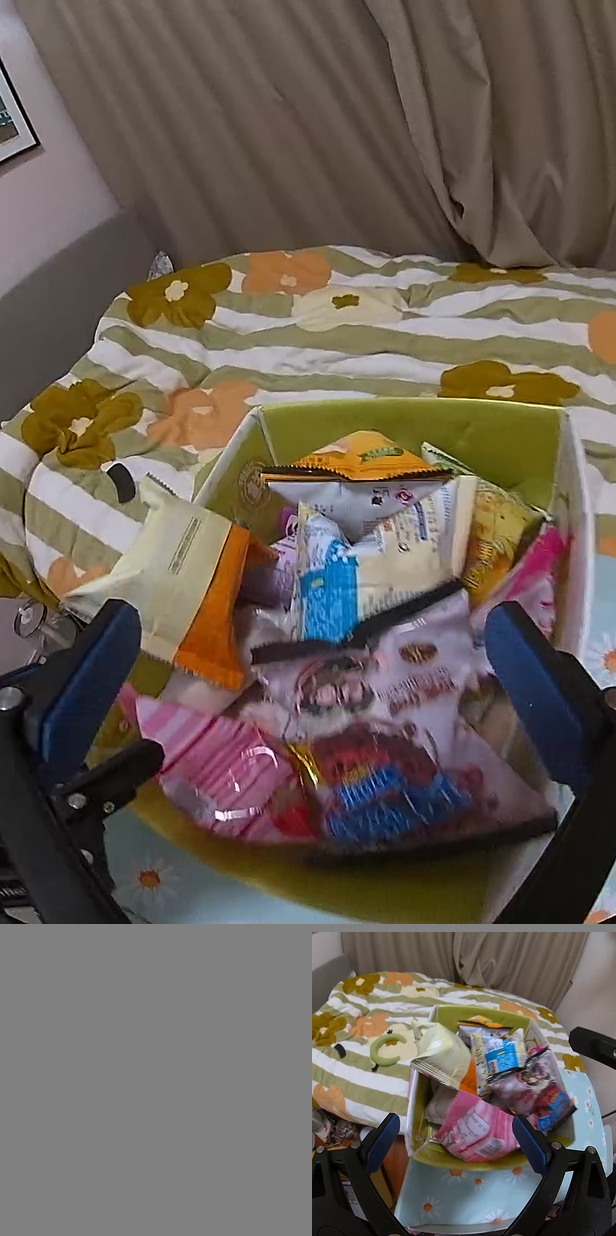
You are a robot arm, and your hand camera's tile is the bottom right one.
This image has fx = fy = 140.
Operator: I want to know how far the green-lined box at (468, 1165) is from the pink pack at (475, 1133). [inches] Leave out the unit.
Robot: 2
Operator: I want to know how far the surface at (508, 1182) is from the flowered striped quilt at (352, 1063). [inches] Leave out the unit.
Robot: 30
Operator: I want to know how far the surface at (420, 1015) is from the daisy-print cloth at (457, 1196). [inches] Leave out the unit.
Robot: 33
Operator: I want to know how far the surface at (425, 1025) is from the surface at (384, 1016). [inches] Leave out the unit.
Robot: 29
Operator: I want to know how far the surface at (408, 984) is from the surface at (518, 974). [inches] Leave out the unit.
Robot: 38
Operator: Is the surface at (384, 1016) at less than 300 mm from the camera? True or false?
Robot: false
